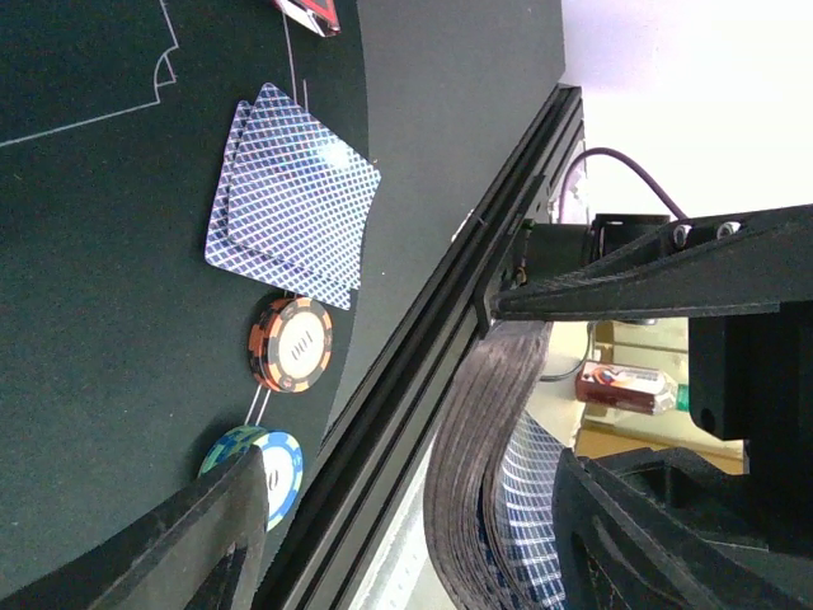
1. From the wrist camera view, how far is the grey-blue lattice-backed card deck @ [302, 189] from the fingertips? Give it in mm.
148
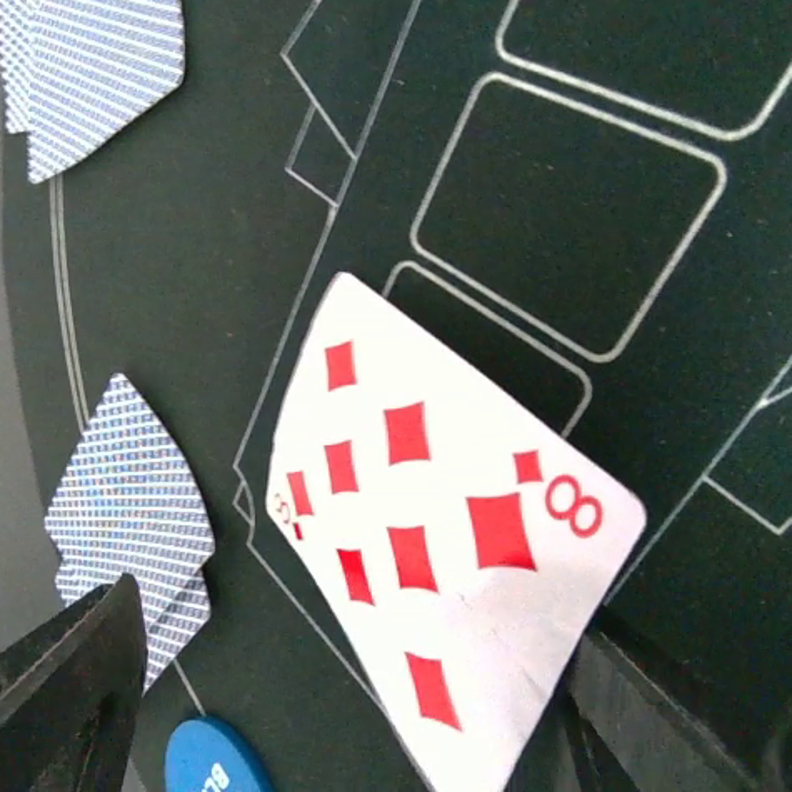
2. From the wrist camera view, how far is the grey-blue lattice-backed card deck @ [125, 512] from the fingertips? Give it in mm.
123
